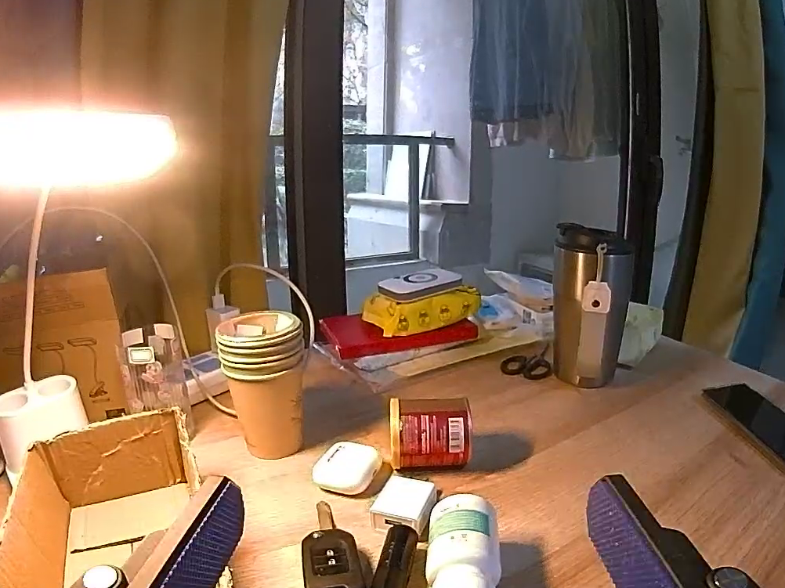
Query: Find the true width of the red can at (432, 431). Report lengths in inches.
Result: 2.4 in
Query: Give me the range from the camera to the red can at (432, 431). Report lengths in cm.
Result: 35.3 cm
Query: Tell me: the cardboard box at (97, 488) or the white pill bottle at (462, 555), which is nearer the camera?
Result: the white pill bottle
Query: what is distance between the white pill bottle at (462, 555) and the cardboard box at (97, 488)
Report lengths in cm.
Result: 27.7 cm
